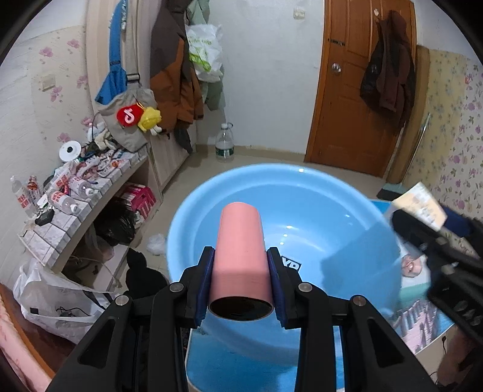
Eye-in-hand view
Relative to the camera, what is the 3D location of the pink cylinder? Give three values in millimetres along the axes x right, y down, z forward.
(0, 44, 85)
